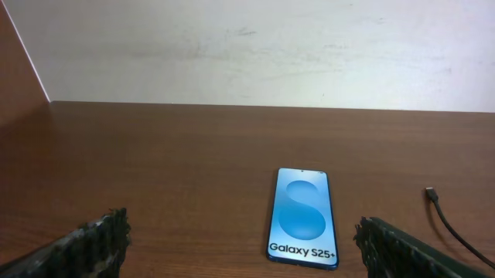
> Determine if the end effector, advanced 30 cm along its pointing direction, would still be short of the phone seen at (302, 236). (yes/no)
no
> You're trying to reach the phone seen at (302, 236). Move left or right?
right
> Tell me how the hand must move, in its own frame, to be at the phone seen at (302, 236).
right 6.3 cm, down 15.5 cm and forward 13.8 cm
